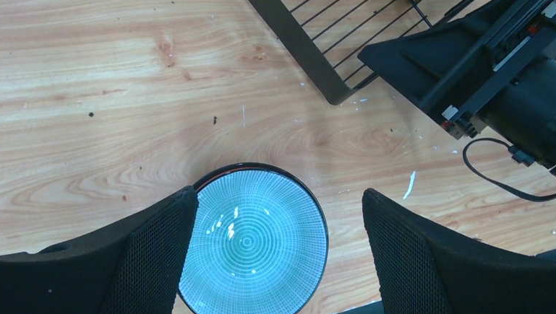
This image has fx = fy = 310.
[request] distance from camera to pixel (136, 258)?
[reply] I'd estimate 8.9 centimeters.
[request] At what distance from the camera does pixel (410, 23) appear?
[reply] Maybe 36.4 centimeters.
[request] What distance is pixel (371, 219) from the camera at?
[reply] Depth: 13.7 centimeters.
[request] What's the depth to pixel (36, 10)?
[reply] 28.3 centimeters or so.
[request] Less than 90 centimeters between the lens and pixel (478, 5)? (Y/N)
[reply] Y
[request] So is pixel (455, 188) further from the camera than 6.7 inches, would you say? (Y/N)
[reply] Y
